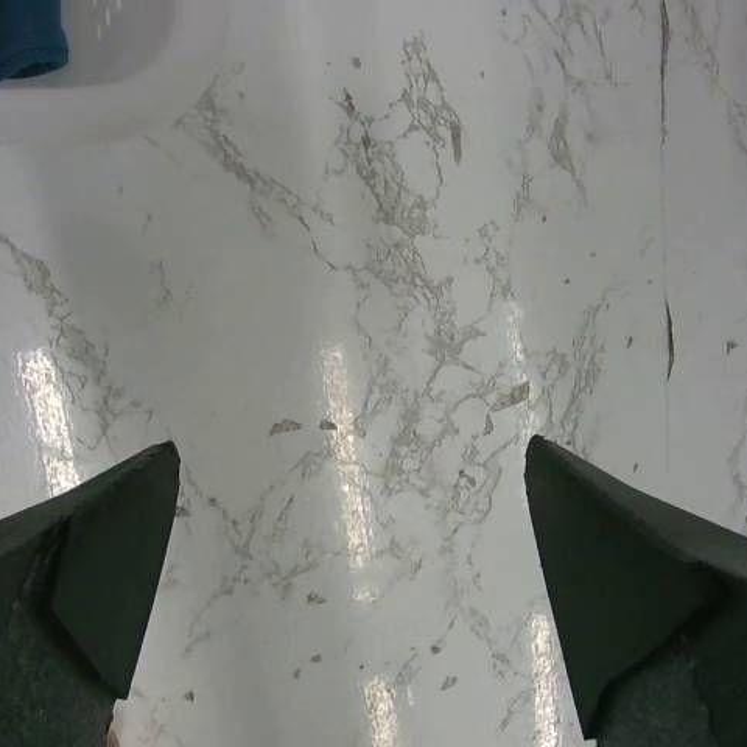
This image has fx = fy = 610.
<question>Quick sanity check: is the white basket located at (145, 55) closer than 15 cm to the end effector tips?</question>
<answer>yes</answer>
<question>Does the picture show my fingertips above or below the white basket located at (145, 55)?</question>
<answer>below</answer>
